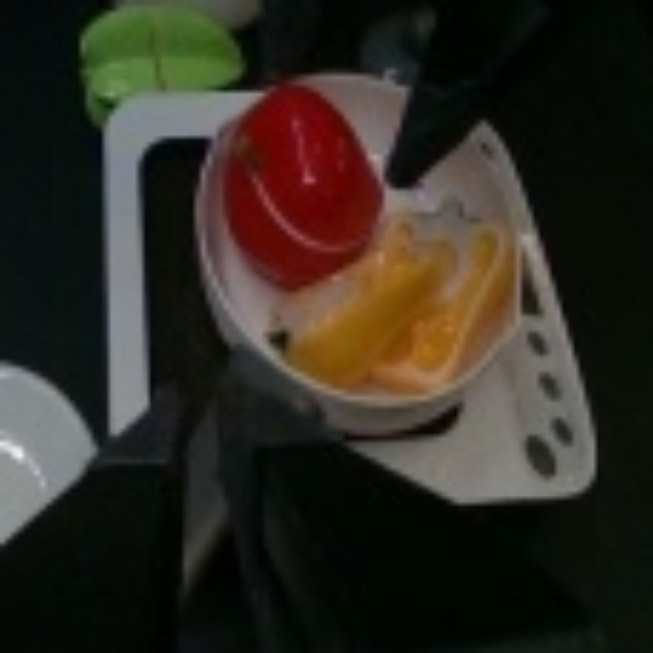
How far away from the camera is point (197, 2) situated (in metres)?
0.425

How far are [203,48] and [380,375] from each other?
0.167 metres

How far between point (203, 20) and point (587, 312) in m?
0.196

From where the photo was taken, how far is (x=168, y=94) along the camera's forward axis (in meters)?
0.390

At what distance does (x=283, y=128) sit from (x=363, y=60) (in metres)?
0.133

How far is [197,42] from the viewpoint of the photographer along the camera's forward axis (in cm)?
41.1

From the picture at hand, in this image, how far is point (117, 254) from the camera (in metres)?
0.346

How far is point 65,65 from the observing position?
0.413m

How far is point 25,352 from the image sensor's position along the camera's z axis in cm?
34.3

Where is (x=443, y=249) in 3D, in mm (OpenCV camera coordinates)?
(40, -20, 322)

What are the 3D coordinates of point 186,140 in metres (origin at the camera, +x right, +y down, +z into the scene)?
(-0.060, -0.060, 0.382)

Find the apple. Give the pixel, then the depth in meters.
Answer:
(300, 157), 0.313 meters

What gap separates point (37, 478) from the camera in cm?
31.3

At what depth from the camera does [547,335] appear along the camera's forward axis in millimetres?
355

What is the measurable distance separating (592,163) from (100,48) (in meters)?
0.230
